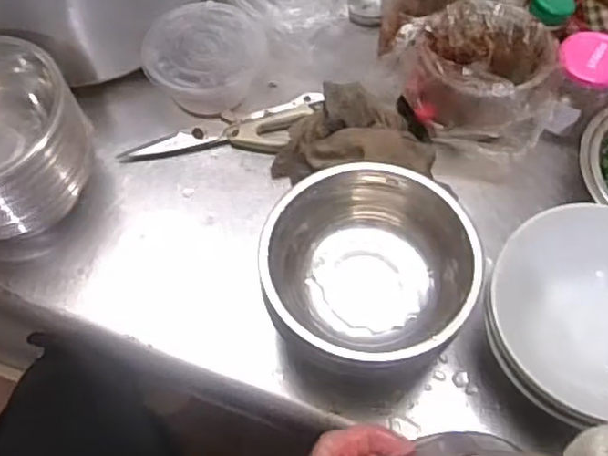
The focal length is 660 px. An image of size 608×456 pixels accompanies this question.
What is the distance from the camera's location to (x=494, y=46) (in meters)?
0.602

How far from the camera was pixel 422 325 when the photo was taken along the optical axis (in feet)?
1.569

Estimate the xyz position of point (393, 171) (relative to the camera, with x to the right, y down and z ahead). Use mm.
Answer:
(65, -41, 486)

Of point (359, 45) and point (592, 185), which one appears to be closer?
point (592, 185)

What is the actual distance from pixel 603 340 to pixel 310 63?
1.306 feet

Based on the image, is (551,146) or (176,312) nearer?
(176,312)

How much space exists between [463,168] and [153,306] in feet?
1.004

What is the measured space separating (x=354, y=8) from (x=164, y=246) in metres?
0.331

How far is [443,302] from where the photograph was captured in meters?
0.477

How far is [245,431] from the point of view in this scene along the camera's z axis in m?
0.548

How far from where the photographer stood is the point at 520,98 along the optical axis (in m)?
0.541

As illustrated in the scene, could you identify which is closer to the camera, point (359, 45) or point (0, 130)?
point (0, 130)

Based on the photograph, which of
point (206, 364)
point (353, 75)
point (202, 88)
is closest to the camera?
point (206, 364)

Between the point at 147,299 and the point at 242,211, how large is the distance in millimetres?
112

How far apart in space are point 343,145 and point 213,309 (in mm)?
174

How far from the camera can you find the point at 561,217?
1.618 ft

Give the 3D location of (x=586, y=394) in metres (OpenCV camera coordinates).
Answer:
(0.206, 0.121, 0.490)

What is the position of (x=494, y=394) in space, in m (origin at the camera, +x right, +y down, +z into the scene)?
(0.142, 0.124, 0.500)

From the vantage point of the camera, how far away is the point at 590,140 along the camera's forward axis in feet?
1.842

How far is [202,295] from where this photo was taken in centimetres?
55.4

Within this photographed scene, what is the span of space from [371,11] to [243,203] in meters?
0.264

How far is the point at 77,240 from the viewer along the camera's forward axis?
1.901 feet

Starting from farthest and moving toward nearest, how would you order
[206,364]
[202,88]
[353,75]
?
[353,75]
[202,88]
[206,364]
